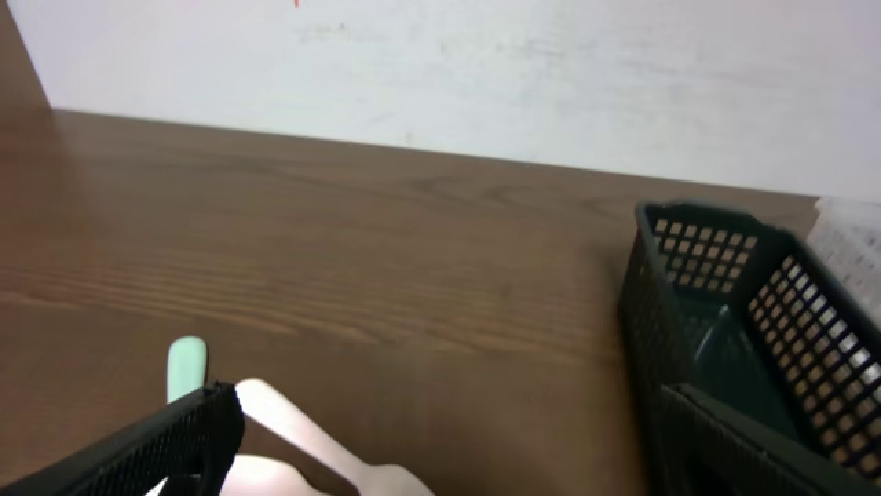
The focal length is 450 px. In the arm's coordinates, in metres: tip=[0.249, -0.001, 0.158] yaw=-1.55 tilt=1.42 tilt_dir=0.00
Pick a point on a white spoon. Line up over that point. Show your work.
White spoon: pixel (282, 412)
Where the gripper would land: below the picture
Gap right in the picture ≈ -0.077 m
Gap up in the picture ≈ 0.106 m
Picture right, in the arm's axes = (cos(yaw), sin(yaw)) = (cos(-1.55), sin(-1.55)) = (0.021, -1.000)
Picture up, in the arm's axes = (-sin(yaw), cos(yaw)) = (1.000, 0.021)
Move = gap right * picture right + gap up * picture up = -0.077 * (0.021, -1.000) + 0.106 * (1.000, 0.021) = (0.104, 0.079) m
Target = tip + move = (0.249, -0.001) + (0.104, 0.079) = (0.353, 0.078) m
Distance to move = sqrt(0.104^2 + 0.079^2) = 0.131 m
Lined up before the move (within 0.02 m)? 0.131 >= 0.02, so no
